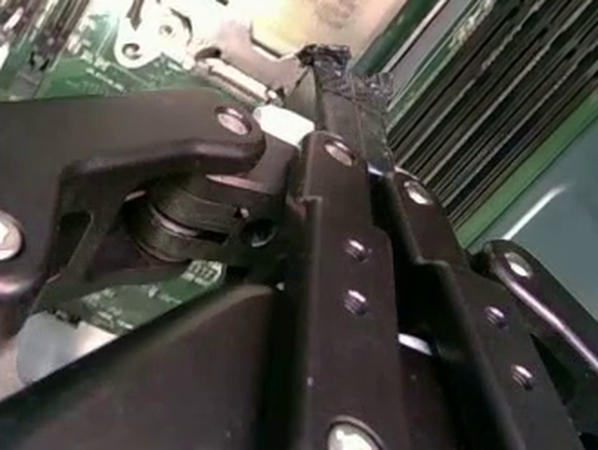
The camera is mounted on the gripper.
what is the distance from camera to the spot at pixel (374, 0) minus the distance to the spot at pixel (482, 380)
Reply in plain English. The spot at pixel (374, 0) is farther by 3.5 inches.
The spot at pixel (472, 293) is it farther from camera than the spot at pixel (488, 173)? (yes/no) no
Using depth, how far is the spot at pixel (488, 173) from the spot at pixel (374, 0)? Reply in plain English. roughly 2.6 inches
